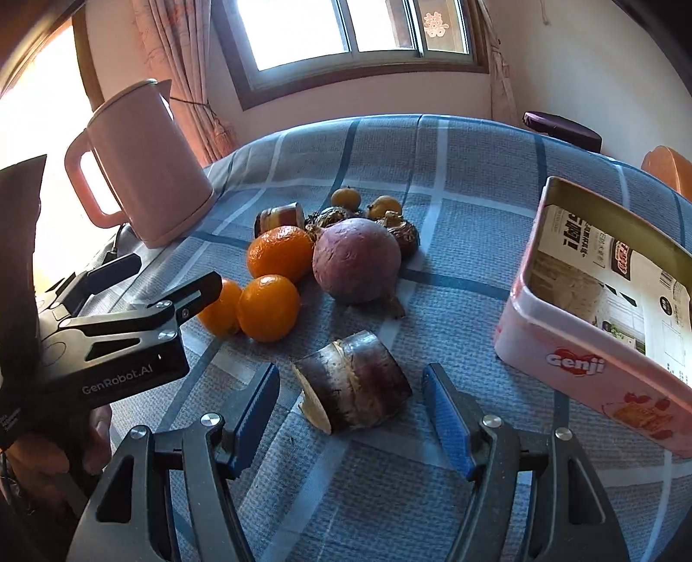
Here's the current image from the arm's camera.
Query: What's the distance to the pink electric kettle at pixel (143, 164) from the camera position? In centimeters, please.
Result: 22.9 cm.
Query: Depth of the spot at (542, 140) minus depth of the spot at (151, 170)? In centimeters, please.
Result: -6.0 cm.
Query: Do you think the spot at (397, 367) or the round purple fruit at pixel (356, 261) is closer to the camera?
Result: The spot at (397, 367).
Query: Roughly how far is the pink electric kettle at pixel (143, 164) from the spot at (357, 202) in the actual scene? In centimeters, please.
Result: 28.0 cm.
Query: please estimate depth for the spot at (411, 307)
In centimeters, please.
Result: 15.5 cm.
